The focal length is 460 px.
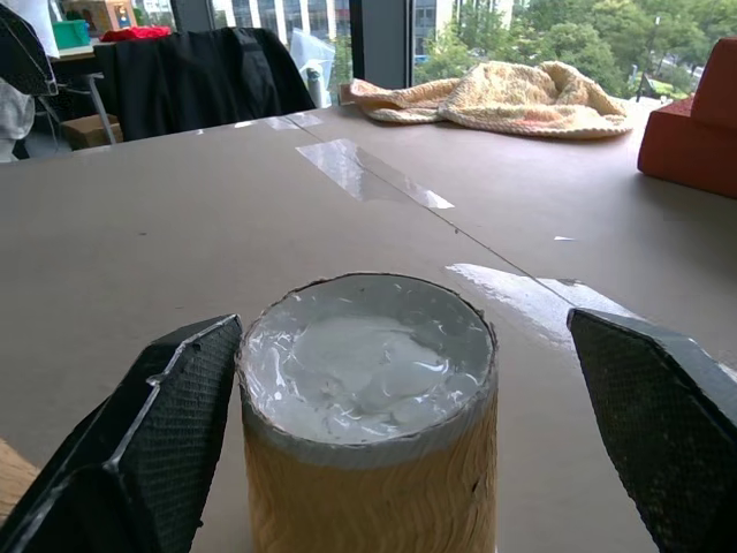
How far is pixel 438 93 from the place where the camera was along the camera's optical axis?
577 mm

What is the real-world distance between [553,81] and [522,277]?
1.253 feet

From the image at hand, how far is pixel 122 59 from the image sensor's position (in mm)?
897

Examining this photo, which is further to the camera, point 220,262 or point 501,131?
point 501,131

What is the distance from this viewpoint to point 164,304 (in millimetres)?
252

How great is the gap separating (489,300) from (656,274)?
0.094 meters

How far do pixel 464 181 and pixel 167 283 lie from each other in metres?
0.241

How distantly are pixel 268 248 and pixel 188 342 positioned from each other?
22.7cm

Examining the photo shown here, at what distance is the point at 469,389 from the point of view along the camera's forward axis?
0.082 meters

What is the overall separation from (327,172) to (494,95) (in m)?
0.252

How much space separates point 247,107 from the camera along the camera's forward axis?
1.022 metres

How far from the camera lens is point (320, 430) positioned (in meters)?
0.074

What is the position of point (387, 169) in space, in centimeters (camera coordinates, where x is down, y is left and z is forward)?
(-9.7, -2.3, 41.3)

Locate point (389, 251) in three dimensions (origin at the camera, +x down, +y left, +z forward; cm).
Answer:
(-1.6, -1.7, 28.5)

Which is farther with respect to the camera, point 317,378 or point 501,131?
point 501,131

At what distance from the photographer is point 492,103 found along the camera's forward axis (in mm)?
527

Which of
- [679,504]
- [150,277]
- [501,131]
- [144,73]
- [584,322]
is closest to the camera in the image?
[679,504]

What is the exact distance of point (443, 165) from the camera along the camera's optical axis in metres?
0.411

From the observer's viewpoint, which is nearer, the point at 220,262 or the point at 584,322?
the point at 584,322

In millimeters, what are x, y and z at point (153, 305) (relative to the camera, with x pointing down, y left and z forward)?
(16, 116, 252)

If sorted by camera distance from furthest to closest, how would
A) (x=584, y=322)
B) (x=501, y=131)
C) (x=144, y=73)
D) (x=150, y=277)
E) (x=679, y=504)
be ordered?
(x=144, y=73) → (x=501, y=131) → (x=150, y=277) → (x=584, y=322) → (x=679, y=504)

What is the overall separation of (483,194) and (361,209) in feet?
0.312

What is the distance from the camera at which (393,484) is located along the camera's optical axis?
75 mm
